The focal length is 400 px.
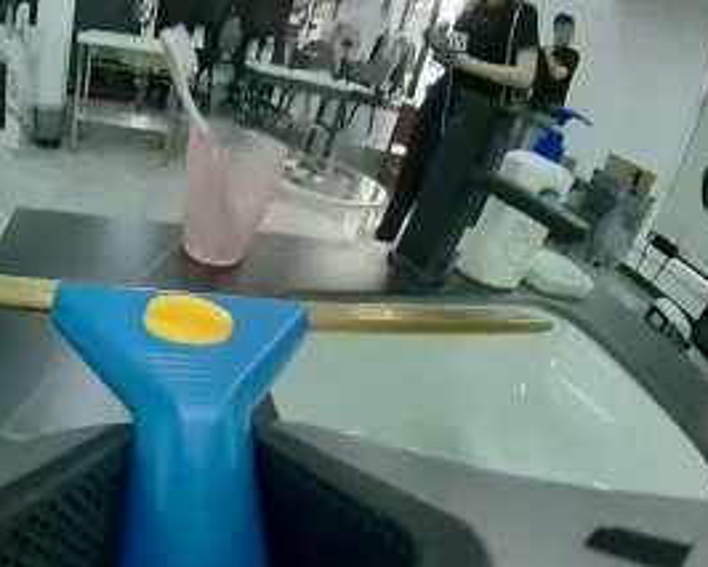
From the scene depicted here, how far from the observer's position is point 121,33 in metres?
2.388

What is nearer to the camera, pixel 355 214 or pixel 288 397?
pixel 288 397

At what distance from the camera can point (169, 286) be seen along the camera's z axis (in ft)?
0.941

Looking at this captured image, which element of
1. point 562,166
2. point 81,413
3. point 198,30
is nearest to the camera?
point 81,413

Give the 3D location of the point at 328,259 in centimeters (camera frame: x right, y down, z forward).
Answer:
(-2.5, -2.4, 42.7)

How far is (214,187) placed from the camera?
0.284 metres

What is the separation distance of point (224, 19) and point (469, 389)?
3342 mm

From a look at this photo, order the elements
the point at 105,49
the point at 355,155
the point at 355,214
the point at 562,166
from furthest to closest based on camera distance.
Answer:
1. the point at 355,155
2. the point at 105,49
3. the point at 355,214
4. the point at 562,166

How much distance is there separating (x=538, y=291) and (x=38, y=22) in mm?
3158

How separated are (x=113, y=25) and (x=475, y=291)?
328.1cm

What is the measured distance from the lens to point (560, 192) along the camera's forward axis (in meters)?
0.458

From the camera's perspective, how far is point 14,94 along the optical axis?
168.8cm

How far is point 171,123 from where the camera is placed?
8.240 ft

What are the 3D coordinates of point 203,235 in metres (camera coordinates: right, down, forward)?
(-0.120, -0.038, 0.313)

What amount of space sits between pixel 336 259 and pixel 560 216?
0.691ft

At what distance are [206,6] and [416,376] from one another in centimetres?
320.5

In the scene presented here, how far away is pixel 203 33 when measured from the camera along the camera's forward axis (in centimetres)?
257.8

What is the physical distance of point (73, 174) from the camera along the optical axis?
2001 millimetres

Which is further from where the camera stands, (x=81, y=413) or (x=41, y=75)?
(x=41, y=75)

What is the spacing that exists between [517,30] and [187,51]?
1745mm

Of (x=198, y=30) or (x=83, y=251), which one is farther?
(x=198, y=30)

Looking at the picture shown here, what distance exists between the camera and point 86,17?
2164mm

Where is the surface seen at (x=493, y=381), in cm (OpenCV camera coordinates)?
(11.9, 8.2, 36.2)
